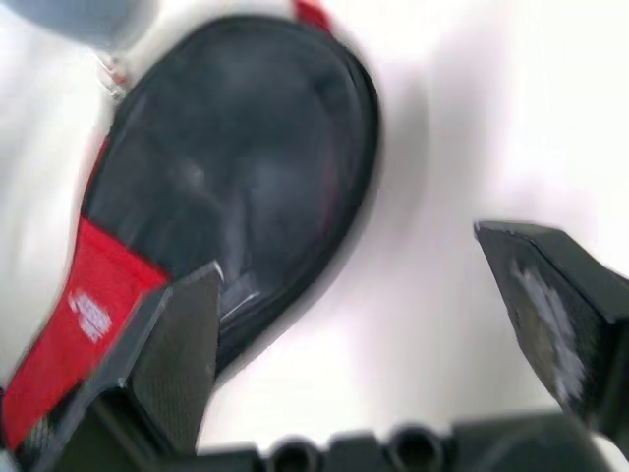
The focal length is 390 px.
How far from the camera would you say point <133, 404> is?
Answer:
6.1 centimetres
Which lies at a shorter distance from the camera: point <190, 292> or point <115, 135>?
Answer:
Point <190, 292>
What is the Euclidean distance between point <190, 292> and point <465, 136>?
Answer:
14.0 centimetres
